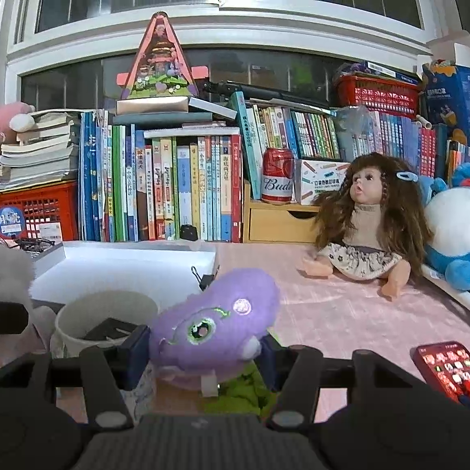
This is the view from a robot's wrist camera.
### Which of the doll and the purple plush is the camera farther from?
Options: the purple plush | the doll
the doll

